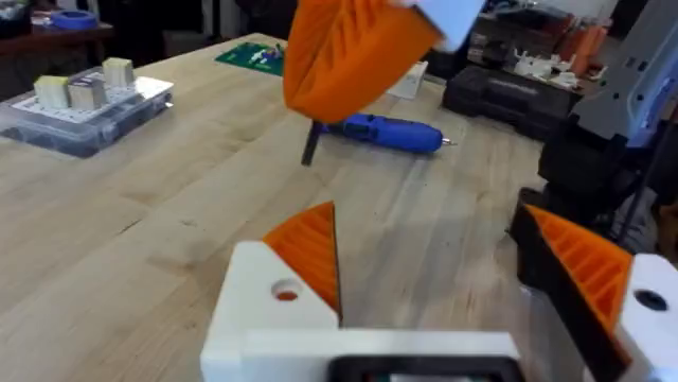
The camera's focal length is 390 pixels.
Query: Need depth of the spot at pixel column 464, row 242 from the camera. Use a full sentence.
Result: The spot at pixel column 464, row 242 appears at a camera distance of 45 centimetres.
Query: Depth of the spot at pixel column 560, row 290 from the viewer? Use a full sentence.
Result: The estimated depth of the spot at pixel column 560, row 290 from the camera is 13 centimetres.
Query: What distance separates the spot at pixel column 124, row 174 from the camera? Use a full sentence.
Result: The picture puts the spot at pixel column 124, row 174 at a depth of 45 centimetres.
